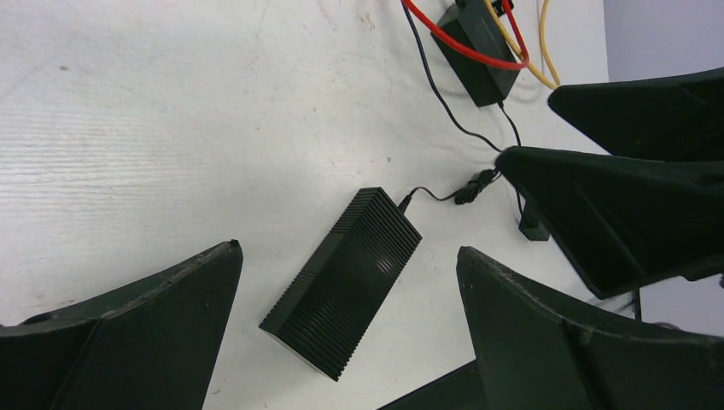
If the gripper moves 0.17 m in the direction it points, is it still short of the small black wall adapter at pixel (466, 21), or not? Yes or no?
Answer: yes
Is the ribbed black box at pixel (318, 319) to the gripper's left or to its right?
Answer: left
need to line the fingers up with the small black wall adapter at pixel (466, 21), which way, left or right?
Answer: right
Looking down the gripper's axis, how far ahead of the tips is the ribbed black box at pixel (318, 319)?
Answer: 0.024 m
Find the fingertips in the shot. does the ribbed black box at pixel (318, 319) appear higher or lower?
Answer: lower
